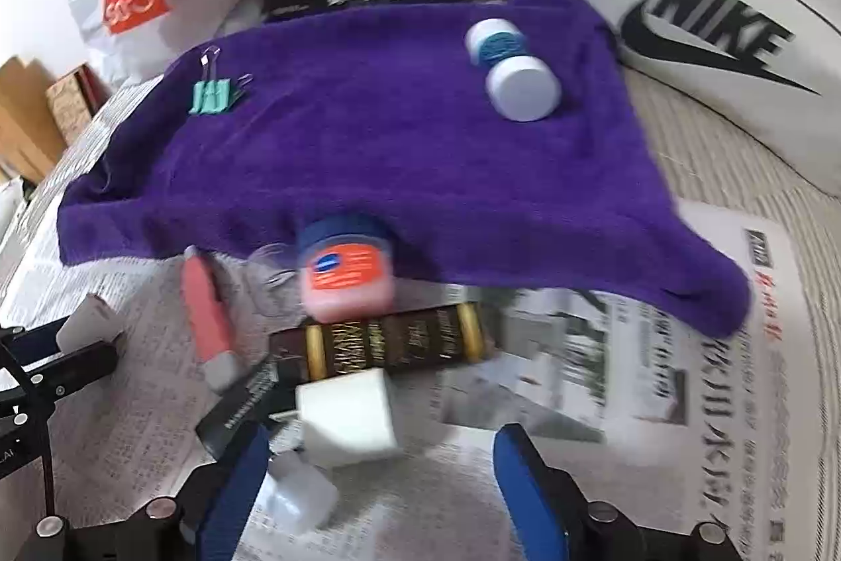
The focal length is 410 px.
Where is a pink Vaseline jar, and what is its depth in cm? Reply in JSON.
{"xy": [344, 251], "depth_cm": 14.3}
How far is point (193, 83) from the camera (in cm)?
27.7
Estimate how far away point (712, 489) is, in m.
0.104
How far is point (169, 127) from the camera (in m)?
0.264
